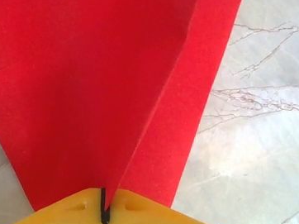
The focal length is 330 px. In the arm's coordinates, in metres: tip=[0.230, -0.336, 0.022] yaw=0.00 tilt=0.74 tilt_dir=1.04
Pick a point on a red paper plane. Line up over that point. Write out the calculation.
Red paper plane: at (93, 35)
Spot straight below the gripper: (98, 204)
Gap right in the image ≈ -0.003 m
Gap up in the image ≈ 0.052 m
Image right, in the arm's axes = (cos(yaw), sin(yaw)) = (cos(0.00), sin(0.00)) = (1.000, 0.000)
Image up, in the arm's axes = (-sin(yaw), cos(yaw)) = (0.000, 1.000)
Move = gap right × image right + gap up × image up = -0.003 × (1.000, 0.000) + 0.052 × (0.000, 1.000) = (-0.003, 0.052) m
Target = tip + move = (0.230, -0.336) + (-0.003, 0.052) = (0.227, -0.284) m
Length of the move = √((-0.003)² + 0.052²) = 0.052 m
Lined up before the move (within 0.02 m)? 0.052 ≥ 0.02, so no
